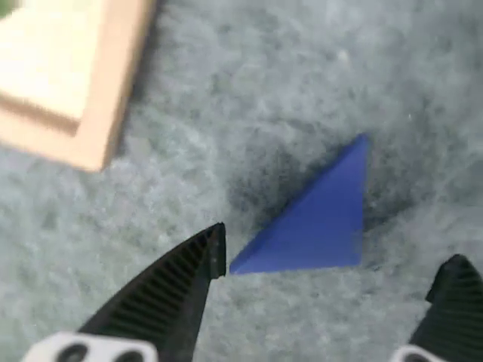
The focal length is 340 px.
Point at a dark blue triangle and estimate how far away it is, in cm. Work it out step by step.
Pixel: (318, 219)
Edge pixels: (293, 200), (358, 263)
Span in pixels = √((358 − 293)² + (263 − 200)²) = 91 px
Physical span ≈ 3.4 cm
Distance from the camera = focal length × physical span ÷ span in pixels = 340 × 3.4 ÷ 91 = 12.7 cm
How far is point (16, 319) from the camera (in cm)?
15.0
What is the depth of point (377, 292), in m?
0.143
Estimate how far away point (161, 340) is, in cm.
7.9
